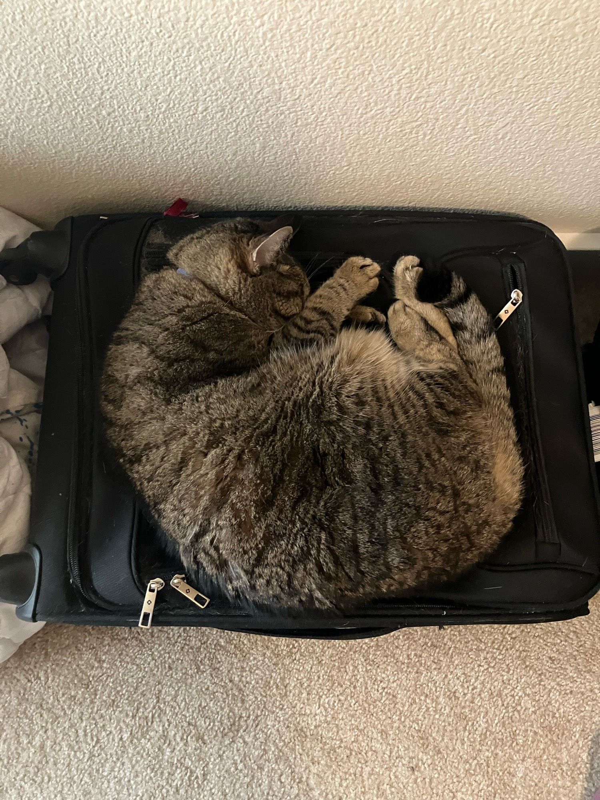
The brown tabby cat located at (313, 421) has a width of 14 inches.
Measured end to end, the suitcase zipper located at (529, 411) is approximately 12 inches.
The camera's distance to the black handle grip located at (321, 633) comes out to 23 inches.
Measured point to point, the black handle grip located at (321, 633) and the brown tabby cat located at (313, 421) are 9 inches apart.
